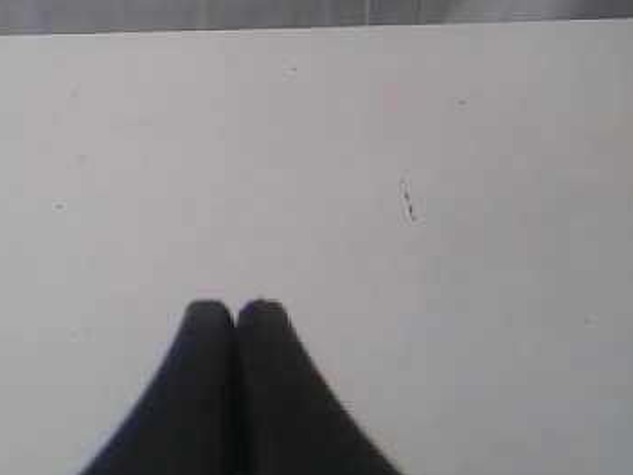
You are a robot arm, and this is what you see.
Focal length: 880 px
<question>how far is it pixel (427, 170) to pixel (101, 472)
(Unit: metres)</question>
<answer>0.501 m</answer>
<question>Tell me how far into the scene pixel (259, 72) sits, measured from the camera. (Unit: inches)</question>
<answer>26.8 in</answer>
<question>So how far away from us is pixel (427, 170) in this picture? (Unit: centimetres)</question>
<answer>56.8 cm</answer>
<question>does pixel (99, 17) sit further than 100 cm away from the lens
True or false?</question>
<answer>False</answer>
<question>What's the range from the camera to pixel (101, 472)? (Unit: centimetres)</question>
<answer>7.9 cm</answer>
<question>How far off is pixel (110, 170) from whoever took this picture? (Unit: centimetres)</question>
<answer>55.9 cm</answer>
